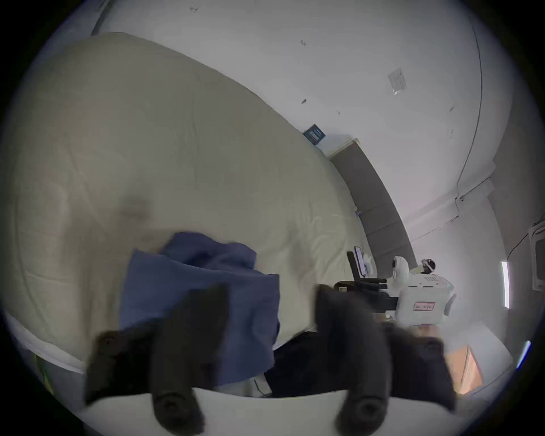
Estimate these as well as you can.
I'd like the distance from the camera to the spot at (168, 231). Tell me briefly.
Looks like 20 cm.
distance from camera to the spot at (134, 230)? Tell me briefly.
Around 16 cm.
Distance, the spot at (287, 282) to the spot at (261, 190)? Tell me briefly.
My estimate is 23 cm.
Tell me: the spot at (402, 134) or the spot at (308, 291), which is nearer the camera? Tell me briefly.
The spot at (308, 291) is closer.
what depth is the spot at (409, 251) at
Tell me briefly.
76 cm, roughly.
How far off is the spot at (261, 190) from whoever took this picture? Tell me briefly.
Maybe 40 cm.
Less than 20 cm from the camera: is that where the spot at (287, 282) is? True or false?
false
